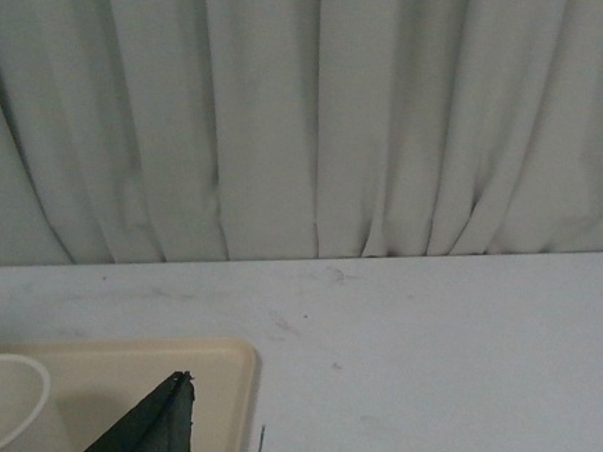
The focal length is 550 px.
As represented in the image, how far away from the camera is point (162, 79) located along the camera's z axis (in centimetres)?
49.5

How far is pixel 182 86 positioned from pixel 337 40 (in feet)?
0.466

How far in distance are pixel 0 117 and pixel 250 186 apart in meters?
0.237

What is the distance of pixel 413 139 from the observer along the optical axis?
532mm

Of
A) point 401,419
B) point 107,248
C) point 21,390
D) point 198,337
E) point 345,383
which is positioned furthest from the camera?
point 107,248

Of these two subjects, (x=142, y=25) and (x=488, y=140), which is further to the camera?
(x=488, y=140)

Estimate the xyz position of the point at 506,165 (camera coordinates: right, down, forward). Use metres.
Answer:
(0.201, -0.059, 0.527)

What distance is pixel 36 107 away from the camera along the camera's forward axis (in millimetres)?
532

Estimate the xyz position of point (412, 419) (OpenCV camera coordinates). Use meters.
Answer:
(0.086, 0.150, 0.416)

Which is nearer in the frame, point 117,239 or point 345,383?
point 345,383

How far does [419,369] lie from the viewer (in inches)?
18.22

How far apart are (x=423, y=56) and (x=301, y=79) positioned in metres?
0.112

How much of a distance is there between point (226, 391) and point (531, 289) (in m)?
0.324

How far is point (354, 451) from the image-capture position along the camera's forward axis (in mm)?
393

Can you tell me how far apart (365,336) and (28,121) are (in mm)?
373

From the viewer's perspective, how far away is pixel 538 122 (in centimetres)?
51.4

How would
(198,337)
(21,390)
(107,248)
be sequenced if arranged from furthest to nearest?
(107,248) → (198,337) → (21,390)

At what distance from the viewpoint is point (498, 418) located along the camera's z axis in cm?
40.9

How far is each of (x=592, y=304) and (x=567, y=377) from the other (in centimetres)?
11.8

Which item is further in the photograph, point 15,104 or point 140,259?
point 140,259

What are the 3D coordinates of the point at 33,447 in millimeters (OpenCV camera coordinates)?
(-153, 128, 324)

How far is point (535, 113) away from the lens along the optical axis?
498 mm

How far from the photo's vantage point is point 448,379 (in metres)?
0.450
